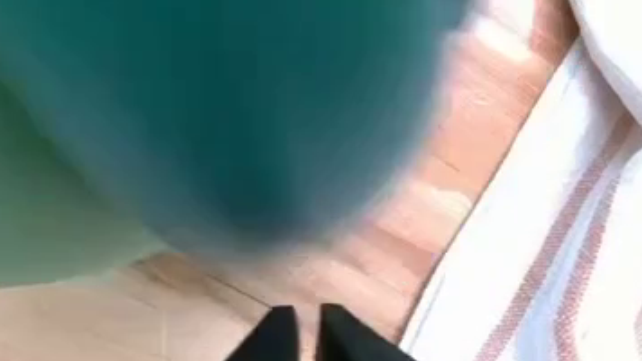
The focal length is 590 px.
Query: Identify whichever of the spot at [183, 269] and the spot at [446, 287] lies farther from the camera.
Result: The more distant is the spot at [446, 287].
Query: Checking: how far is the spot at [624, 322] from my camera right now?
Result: About 22.8cm.
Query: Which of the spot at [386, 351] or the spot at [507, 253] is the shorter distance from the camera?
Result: The spot at [386, 351] is closer.
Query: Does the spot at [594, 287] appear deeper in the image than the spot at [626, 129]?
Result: nope
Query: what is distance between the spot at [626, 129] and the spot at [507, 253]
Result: I get 8.6cm.
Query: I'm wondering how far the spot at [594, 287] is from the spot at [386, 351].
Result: About 16.2cm.
